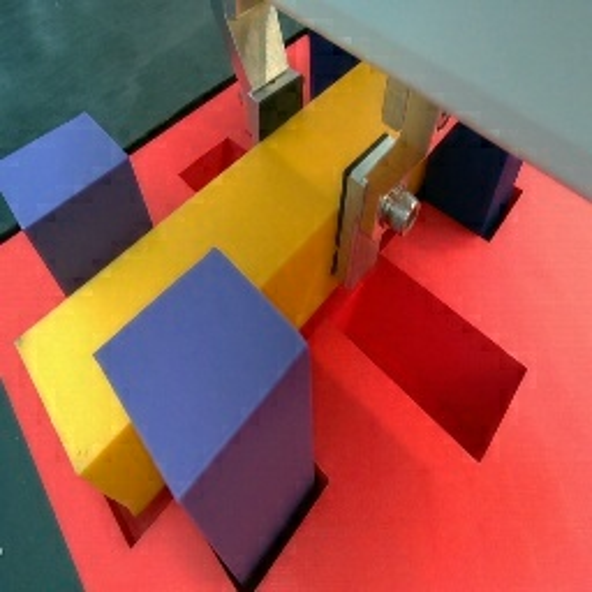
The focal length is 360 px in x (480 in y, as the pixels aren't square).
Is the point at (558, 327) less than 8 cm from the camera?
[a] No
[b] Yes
[a]
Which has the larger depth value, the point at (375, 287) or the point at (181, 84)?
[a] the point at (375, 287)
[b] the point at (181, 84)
[b]
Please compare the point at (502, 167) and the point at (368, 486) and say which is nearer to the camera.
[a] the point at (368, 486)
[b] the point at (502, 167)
[a]
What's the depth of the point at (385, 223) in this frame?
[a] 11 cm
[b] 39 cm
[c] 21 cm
[a]
